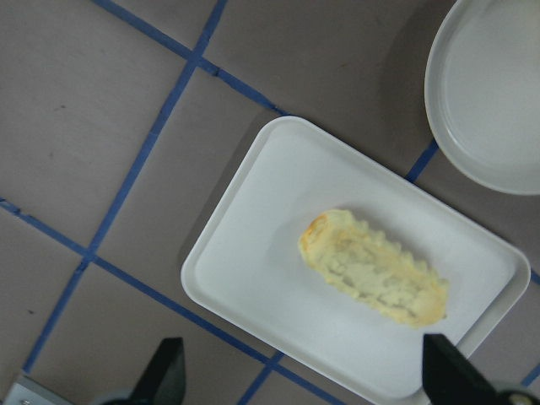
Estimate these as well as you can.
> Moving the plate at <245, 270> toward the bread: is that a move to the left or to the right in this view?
right
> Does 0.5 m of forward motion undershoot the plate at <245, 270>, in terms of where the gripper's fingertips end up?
No.
